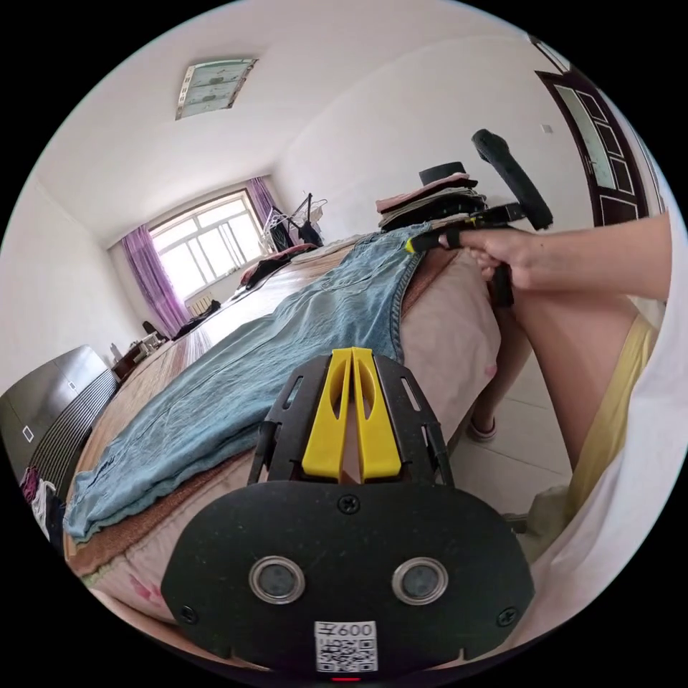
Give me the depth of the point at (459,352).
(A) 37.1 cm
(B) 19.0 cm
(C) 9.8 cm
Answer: (A)
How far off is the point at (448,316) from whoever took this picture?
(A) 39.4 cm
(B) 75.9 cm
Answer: (A)
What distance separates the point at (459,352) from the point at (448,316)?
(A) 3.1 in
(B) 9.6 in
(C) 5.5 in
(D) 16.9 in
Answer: (A)
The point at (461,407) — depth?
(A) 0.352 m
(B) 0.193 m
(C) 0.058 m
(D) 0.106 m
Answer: (A)
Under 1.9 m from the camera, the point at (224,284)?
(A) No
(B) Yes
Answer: (A)
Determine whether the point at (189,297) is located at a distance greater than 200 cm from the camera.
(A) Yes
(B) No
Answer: (A)
